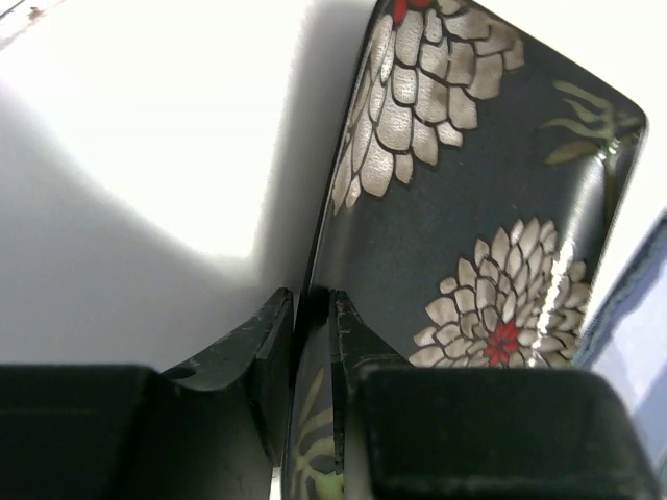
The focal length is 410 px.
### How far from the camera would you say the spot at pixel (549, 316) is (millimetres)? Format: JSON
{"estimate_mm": 233}

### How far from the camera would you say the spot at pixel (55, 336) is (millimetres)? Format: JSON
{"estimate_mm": 113}

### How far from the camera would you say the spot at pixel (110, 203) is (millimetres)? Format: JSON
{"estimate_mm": 114}

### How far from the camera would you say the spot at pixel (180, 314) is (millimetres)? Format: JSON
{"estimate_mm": 131}

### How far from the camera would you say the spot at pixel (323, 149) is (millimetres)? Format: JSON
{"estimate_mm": 144}

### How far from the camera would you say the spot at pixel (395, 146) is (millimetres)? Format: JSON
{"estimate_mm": 157}

